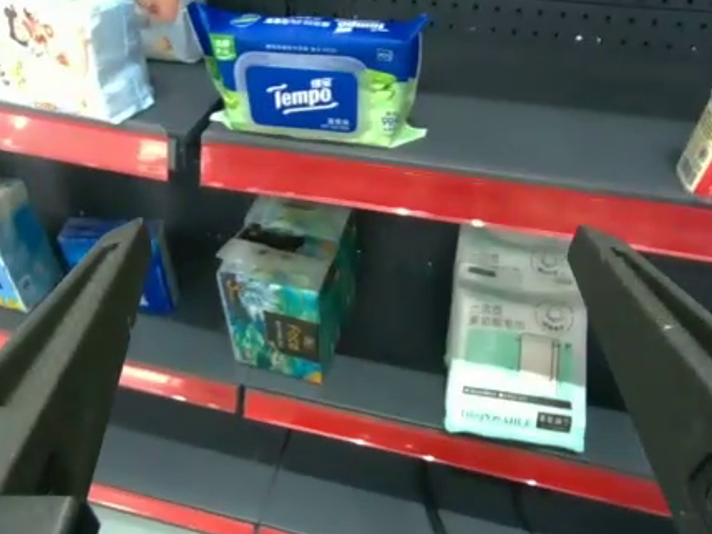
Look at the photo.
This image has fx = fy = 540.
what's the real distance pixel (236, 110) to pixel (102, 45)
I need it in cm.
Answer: ~12.0 cm
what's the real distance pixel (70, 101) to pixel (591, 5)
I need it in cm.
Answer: ~55.4 cm
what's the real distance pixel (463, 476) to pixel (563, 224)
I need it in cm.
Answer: ~70.6 cm
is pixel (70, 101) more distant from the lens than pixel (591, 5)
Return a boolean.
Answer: false
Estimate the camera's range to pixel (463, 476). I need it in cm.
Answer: ~102.0 cm
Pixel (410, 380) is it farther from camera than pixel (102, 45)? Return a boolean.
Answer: true
